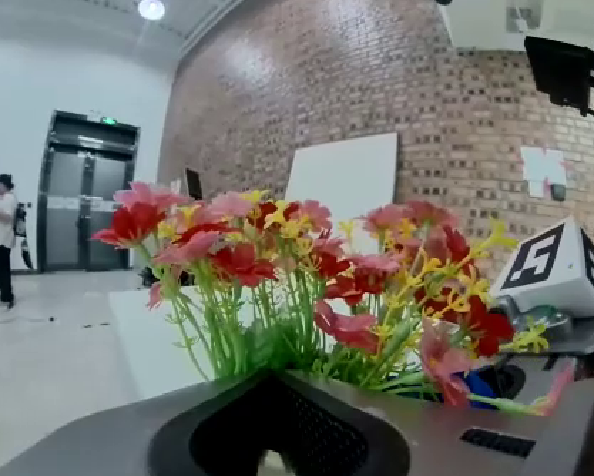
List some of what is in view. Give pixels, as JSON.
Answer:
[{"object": "flowers", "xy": [291, 275]}]

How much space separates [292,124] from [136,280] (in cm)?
360.8

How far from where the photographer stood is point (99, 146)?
332.8 centimetres

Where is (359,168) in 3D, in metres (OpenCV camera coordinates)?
(0.453, -0.500, 1.545)

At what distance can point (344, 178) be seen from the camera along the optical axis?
1603mm

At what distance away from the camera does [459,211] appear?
1243 millimetres

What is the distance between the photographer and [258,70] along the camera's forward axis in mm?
2449

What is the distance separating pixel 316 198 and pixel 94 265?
4.776m

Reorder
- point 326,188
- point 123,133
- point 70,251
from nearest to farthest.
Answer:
point 326,188, point 70,251, point 123,133

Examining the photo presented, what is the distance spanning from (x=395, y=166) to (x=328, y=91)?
103.7cm

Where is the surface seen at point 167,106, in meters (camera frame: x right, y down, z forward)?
(-2.985, -3.299, 4.327)

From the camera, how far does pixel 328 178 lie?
1.685 meters

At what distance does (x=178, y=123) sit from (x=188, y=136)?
761 mm

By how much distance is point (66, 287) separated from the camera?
2.228 meters

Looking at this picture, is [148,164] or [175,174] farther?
[148,164]

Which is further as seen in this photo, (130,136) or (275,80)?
(130,136)

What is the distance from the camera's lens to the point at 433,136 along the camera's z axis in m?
1.349

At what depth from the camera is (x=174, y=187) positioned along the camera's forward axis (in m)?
3.634
